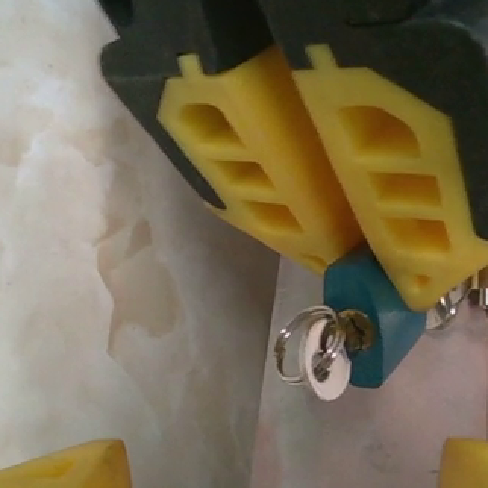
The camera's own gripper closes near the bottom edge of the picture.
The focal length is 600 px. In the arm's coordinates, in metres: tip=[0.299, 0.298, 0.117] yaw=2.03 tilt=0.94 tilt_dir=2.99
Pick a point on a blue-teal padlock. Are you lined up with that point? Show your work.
Blue-teal padlock: pixel (376, 325)
Spot straight below the gripper: (58, 440)
Offset right in the image ≈ 0.020 m
Offset up in the image ≈ 0.024 m
Image right, in the arm's axes = (cos(yaw), sin(yaw)) = (cos(2.03), sin(2.03)) = (-0.443, 0.896)
Image up, in the arm's axes = (-sin(yaw), cos(yaw)) = (-0.896, -0.443)
Move = offset right · image right + offset up · image up = 0.020 · (-0.443, 0.896) + 0.024 · (-0.896, -0.443) = (-0.030, 0.007) m
New position = tip + move = (0.299, 0.298) + (-0.030, 0.007) = (0.269, 0.305) m
Length of the move = √((-0.030)² + 0.007²) = 0.031 m
Lined up (within 0.02 m)? 0.031 ≥ 0.02, so no
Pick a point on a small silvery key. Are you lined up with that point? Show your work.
Small silvery key: pixel (329, 367)
Spot straight below the gripper: (58, 440)
Offset right in the image ≈ 0.012 m
Offset up in the image ≈ 0.016 m
Image right, in the arm's axes = (cos(yaw), sin(yaw)) = (cos(2.03), sin(2.03)) = (-0.443, 0.896)
Image up, in the arm's axes = (-sin(yaw), cos(yaw)) = (-0.896, -0.443)
Move = offset right · image right + offset up · image up = 0.012 · (-0.443, 0.896) + 0.016 · (-0.896, -0.443) = (-0.020, 0.004) m
New position = tip + move = (0.299, 0.298) + (-0.020, 0.004) = (0.279, 0.302) m
Length of the move = √((-0.020)² + 0.004²) = 0.02040 m
Lined up (within 0.02 m)? 0.02040 ≥ 0.02, so no
